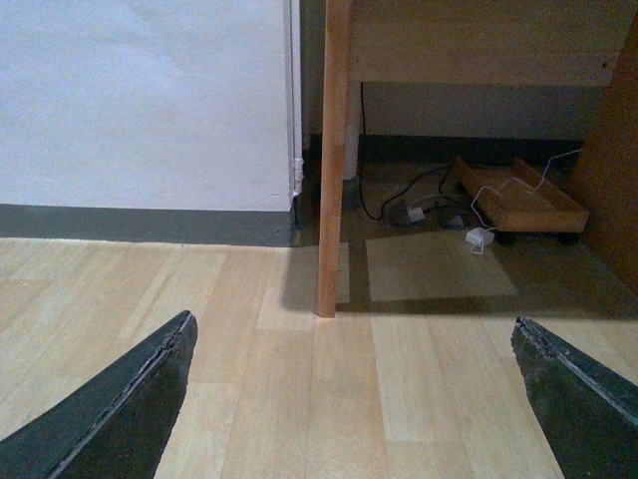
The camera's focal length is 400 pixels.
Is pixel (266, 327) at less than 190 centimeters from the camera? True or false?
True.
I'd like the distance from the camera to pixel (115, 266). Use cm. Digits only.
103.3
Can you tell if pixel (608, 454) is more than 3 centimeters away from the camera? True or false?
True.
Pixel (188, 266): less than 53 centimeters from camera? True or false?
False.
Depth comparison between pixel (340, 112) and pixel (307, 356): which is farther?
pixel (307, 356)
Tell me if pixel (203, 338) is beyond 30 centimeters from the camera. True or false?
True.
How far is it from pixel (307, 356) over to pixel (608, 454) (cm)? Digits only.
74.0
